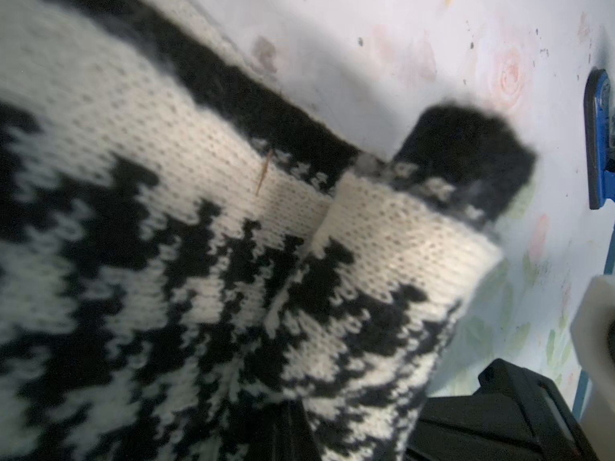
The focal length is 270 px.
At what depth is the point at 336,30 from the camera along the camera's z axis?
11.1 centimetres

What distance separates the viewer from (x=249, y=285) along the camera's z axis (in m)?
0.089

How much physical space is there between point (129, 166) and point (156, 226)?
15 mm

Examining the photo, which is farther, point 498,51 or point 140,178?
point 498,51

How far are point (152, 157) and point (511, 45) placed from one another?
236mm

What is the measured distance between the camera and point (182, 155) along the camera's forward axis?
0.228 feet

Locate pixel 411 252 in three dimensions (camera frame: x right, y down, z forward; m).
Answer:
(0.025, 0.005, 0.069)

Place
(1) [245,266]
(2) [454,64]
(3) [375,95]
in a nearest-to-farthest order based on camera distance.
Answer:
(1) [245,266]
(3) [375,95]
(2) [454,64]

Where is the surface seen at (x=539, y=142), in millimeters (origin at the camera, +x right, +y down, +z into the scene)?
(190, -68, 246)

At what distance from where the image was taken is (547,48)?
0.751 ft

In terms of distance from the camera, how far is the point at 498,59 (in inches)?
7.41

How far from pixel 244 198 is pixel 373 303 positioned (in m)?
0.047

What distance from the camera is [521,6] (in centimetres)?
19.5

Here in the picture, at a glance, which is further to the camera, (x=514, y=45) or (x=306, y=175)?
(x=514, y=45)

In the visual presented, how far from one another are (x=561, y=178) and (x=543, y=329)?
0.156 meters

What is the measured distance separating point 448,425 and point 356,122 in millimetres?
128

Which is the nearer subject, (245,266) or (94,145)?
(94,145)

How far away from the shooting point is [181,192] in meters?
0.070

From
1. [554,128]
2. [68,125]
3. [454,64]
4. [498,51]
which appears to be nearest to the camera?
[68,125]

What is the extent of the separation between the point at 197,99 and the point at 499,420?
0.540 ft

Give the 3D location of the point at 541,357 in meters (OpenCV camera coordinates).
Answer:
(0.271, 0.140, 0.339)

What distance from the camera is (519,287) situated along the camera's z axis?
26.6cm

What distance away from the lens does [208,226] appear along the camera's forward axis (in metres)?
0.077
